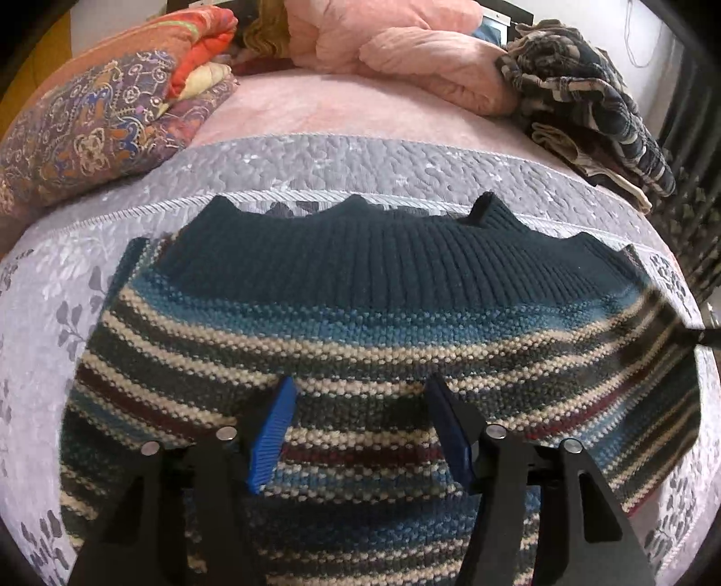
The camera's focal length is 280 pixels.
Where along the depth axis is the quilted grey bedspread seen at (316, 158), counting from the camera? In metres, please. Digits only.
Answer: 0.275
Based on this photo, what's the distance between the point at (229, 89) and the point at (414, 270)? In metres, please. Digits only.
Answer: 0.631
